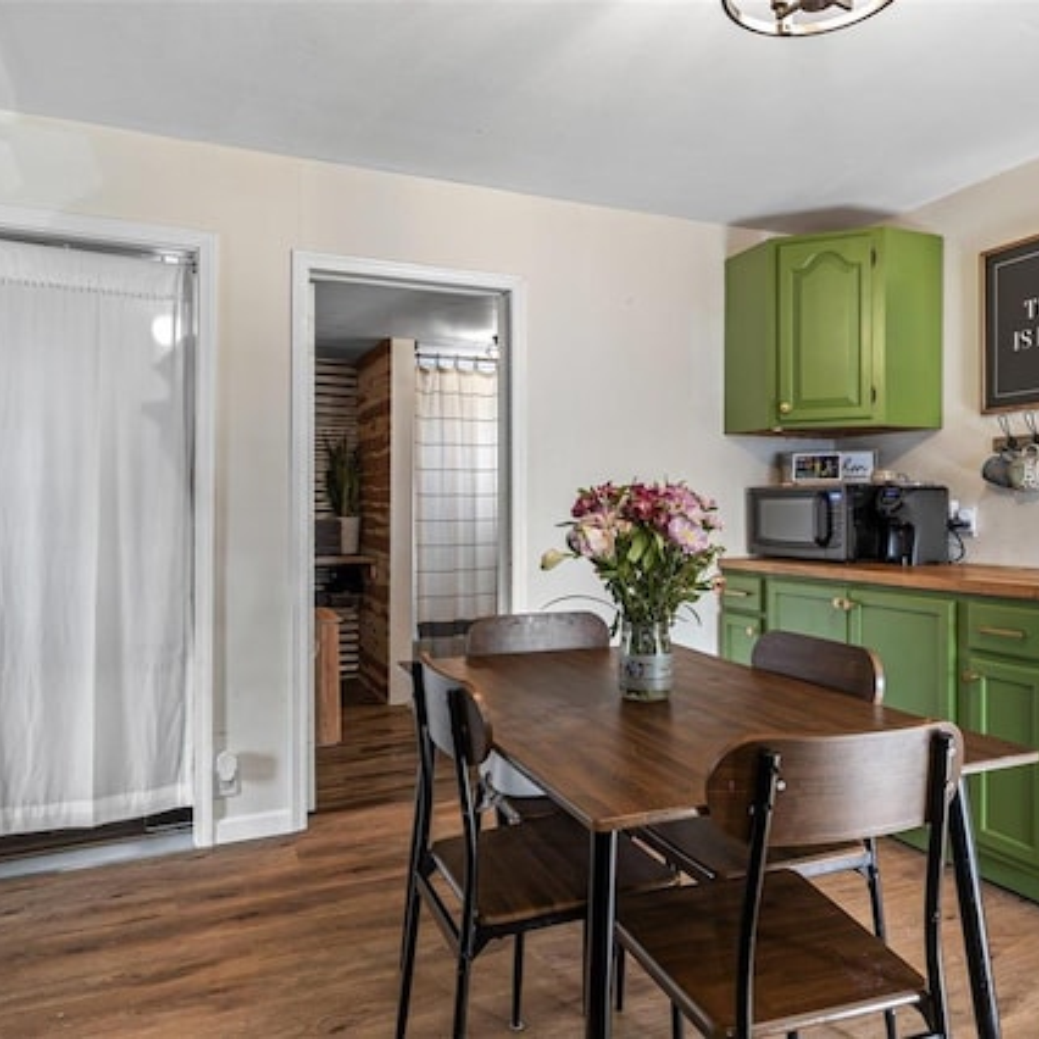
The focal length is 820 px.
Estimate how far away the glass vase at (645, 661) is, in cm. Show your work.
Edges: (645, 621), (645, 701)
Actual span: about 16.7 cm
Span in pixels = 701 - 621 = 80 px
Depth = focal length * actual span / span in pixels = 820 * 16.7 / 80 = 171.2 cm
